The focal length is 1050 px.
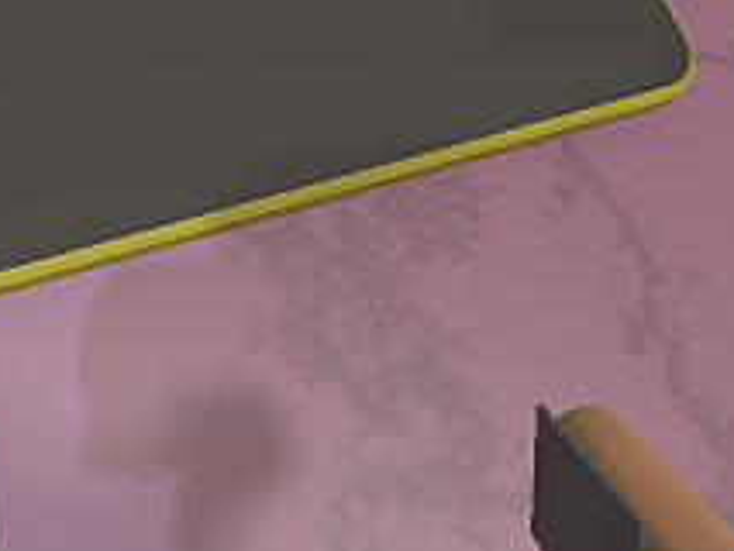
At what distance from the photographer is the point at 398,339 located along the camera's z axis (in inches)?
7.27

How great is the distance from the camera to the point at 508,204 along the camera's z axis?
19.9cm

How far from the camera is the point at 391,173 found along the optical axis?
18.5cm

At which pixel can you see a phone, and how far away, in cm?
[232,36], 18.2 cm

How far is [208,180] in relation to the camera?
0.568 feet

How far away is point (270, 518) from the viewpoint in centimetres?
16.9

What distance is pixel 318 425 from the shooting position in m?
0.176

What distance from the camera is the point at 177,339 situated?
6.79 inches

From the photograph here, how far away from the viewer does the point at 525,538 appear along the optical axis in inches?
7.15
